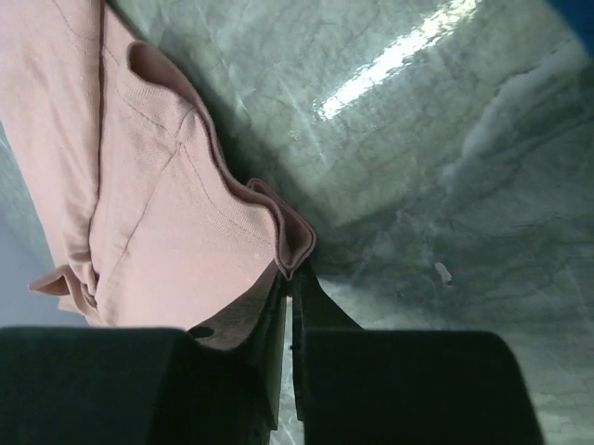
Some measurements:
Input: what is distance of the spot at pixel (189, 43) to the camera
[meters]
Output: 0.122 m.
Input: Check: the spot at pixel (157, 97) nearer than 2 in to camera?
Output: No.
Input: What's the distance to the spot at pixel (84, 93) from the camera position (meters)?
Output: 0.170 m.
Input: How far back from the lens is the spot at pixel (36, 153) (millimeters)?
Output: 275 mm.
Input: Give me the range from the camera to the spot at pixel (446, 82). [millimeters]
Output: 79 mm.
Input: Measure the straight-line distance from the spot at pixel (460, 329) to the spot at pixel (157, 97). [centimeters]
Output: 13.4 cm.
